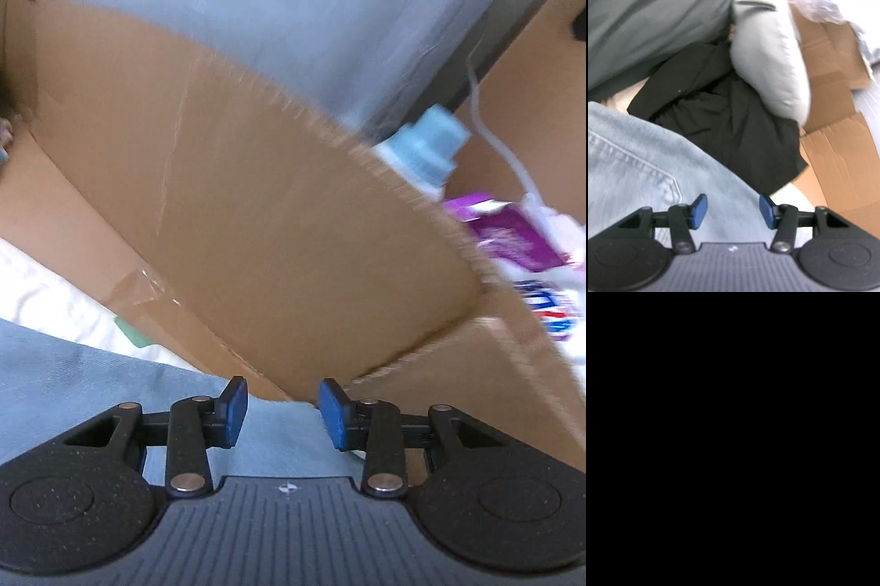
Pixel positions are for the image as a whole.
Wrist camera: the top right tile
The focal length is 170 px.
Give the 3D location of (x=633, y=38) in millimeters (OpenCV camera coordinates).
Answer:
(-133, -146, 160)

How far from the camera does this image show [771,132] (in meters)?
0.221

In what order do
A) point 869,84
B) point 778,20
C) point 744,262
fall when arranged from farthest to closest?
point 869,84 > point 778,20 > point 744,262

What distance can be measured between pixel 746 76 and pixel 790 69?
6.6cm

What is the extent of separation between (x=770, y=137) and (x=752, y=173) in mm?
54

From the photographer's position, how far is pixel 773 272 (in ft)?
0.142

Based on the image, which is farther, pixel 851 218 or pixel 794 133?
pixel 851 218

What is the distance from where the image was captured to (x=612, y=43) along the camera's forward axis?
0.144 m

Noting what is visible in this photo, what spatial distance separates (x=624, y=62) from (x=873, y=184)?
62.5 cm

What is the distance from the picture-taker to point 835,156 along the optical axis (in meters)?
0.426

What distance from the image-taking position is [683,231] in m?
0.069

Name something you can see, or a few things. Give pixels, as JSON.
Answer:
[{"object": "jeans", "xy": [622, 162]}]

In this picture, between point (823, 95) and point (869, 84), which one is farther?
point (823, 95)

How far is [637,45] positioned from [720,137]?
17.8 cm

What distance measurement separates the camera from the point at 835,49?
11.54 inches

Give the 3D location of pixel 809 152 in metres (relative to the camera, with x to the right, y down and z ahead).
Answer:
(0.234, 0.018, 0.486)

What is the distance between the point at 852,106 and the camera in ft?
1.102

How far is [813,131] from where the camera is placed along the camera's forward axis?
1.501ft
